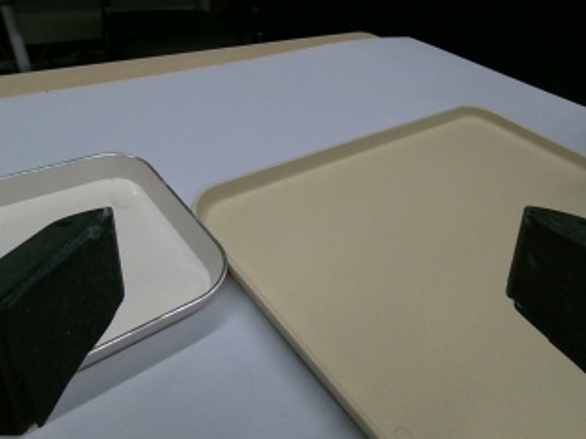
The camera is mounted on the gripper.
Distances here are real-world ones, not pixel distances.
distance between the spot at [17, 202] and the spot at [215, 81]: 9.7 inches
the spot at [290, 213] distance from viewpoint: 10.8 inches
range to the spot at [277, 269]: 9.2 inches
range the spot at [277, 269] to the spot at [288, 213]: 2.1 inches
